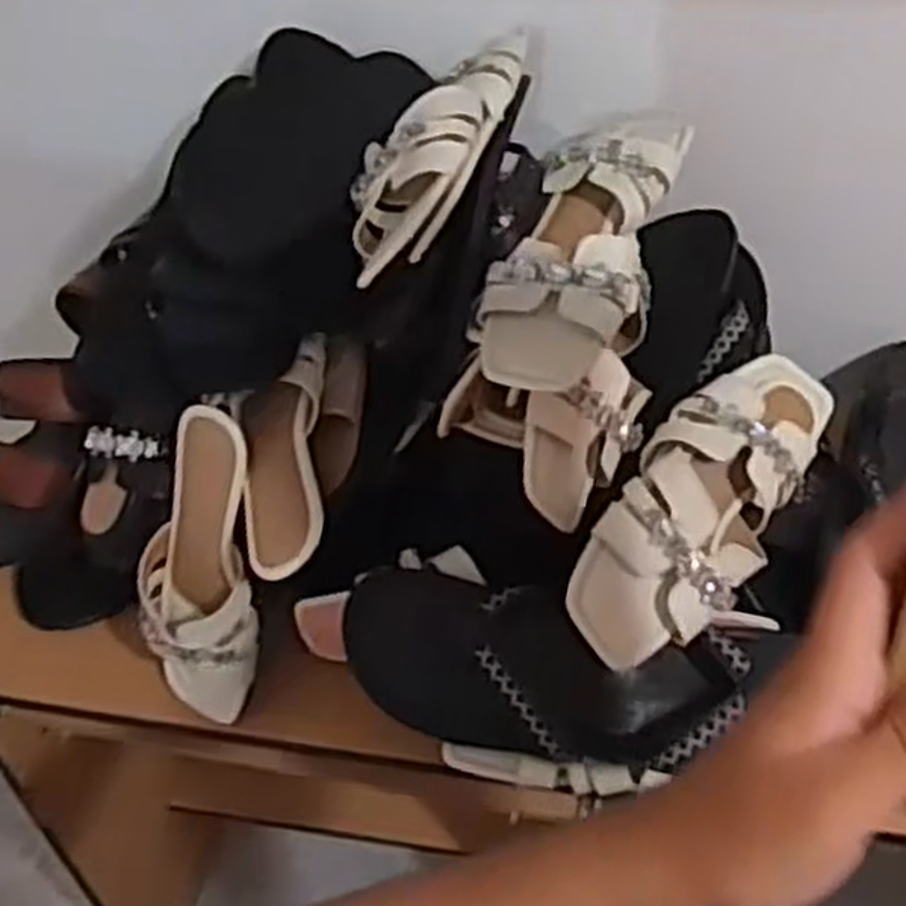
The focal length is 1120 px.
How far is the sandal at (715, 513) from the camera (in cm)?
76.6
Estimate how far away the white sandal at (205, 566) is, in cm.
76.6
